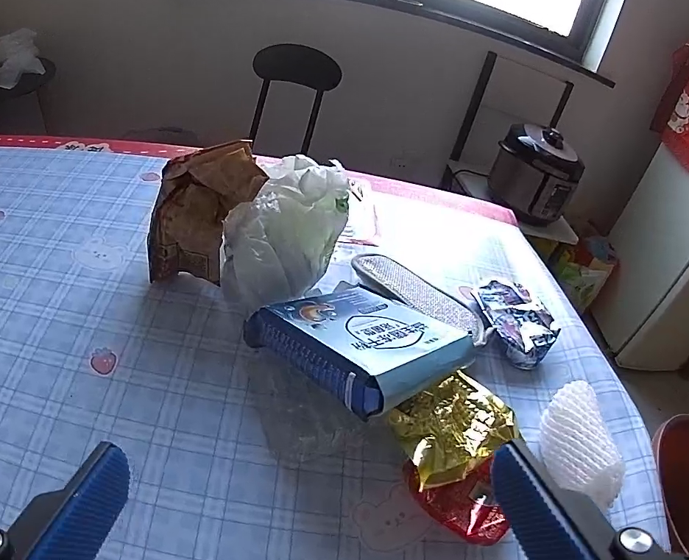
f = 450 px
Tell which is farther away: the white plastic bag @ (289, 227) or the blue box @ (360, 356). The white plastic bag, it's more distant.
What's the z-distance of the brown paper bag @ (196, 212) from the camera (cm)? About 40.4 cm.
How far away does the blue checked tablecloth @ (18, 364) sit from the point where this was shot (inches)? 12.9 in or so.
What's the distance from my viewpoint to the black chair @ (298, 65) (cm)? That's 112.9 cm.
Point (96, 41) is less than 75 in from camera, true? Yep.
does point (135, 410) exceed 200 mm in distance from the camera Yep.
